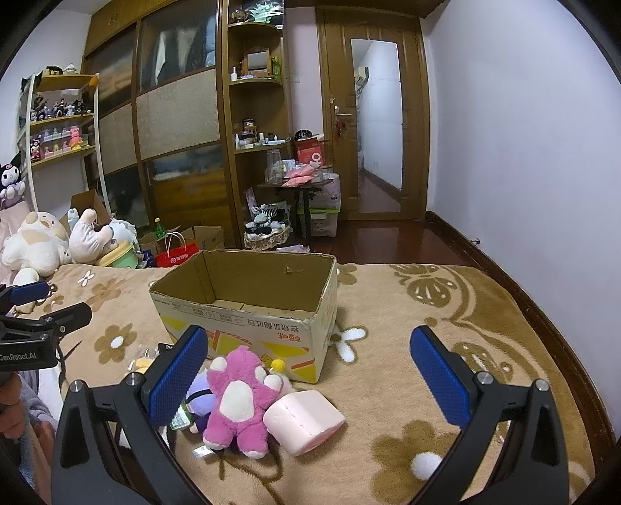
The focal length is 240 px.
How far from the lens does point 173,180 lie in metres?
1.43

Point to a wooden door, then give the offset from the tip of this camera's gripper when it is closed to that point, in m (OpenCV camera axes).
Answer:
(375, 117), offset (0.557, -1.228, 1.594)

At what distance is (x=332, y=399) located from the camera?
254 millimetres

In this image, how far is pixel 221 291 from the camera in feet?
1.43

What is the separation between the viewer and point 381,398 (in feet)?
0.81

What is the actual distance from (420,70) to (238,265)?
2.21 meters

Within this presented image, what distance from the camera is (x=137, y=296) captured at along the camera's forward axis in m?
0.47

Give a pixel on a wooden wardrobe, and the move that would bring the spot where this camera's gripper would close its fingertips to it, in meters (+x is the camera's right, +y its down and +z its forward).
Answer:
(179, 117), offset (-0.818, -0.920, 1.020)

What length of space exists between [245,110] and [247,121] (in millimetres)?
97

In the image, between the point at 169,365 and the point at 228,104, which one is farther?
the point at 228,104

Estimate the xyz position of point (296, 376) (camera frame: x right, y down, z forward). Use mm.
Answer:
(-16, 149, 274)

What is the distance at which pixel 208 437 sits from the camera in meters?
0.16

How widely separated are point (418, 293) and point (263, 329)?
1.022 ft

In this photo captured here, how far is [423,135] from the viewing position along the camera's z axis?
1.71m

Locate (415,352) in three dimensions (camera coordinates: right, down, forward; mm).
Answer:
(49, 44, 96)

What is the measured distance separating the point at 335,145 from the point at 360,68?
773mm

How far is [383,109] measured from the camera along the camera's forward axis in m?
1.68

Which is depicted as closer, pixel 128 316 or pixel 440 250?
pixel 128 316

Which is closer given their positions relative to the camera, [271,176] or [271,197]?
[271,176]
